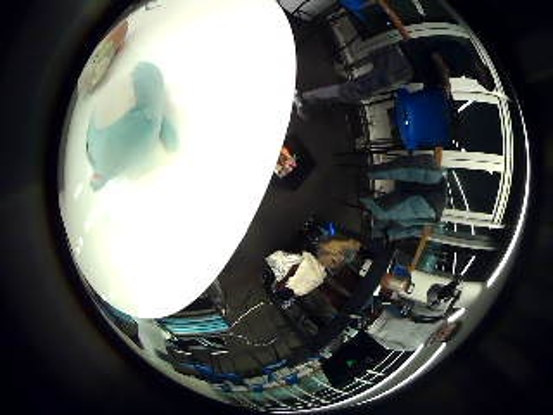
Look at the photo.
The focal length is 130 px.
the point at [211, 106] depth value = 5.6 inches
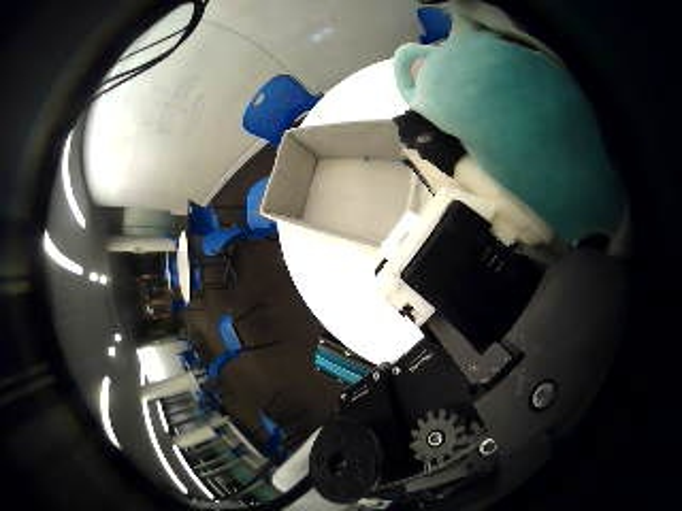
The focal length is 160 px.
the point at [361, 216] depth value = 15.6 inches
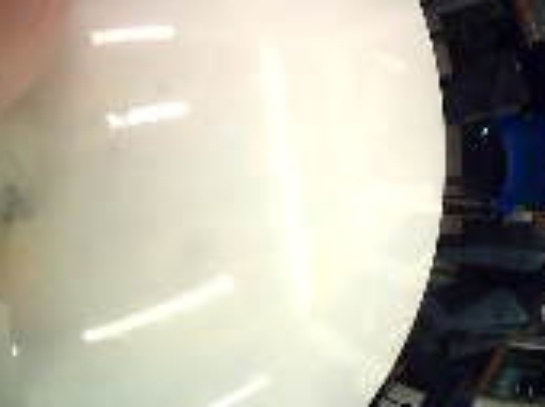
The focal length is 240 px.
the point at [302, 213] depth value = 5.0 inches
